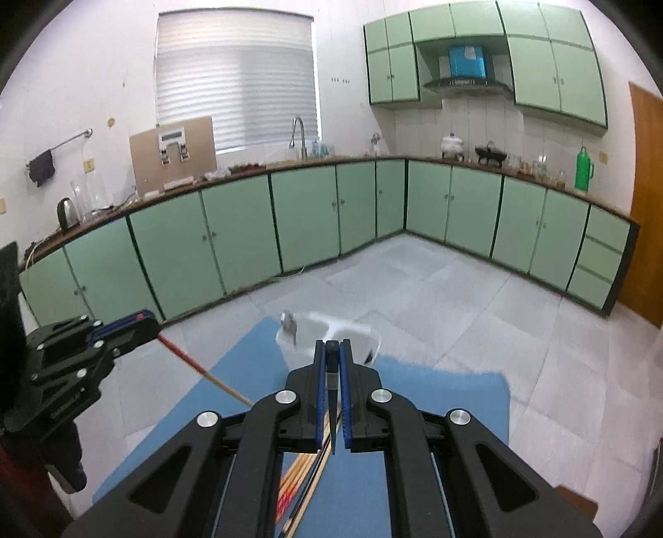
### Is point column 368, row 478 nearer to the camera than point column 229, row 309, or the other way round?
Point column 368, row 478

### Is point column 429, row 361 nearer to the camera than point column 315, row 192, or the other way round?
Point column 429, row 361

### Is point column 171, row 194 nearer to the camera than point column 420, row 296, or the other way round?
Point column 171, row 194

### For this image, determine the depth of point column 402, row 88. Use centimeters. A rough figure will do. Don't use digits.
One hundred eighty-seven centimetres

